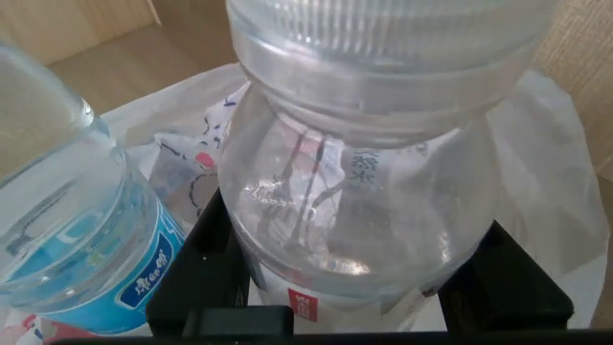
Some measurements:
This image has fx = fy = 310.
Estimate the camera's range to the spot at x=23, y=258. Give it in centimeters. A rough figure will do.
Roughly 9 cm.
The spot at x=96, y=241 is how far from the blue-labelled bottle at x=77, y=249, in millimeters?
Roughly 6 mm.
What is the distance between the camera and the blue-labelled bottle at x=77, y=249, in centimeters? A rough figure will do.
Roughly 10 cm.
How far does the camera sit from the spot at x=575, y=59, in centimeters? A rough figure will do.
Roughly 19 cm.
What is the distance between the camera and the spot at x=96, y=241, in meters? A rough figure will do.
Roughly 0.11 m.
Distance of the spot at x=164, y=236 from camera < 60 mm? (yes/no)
No.
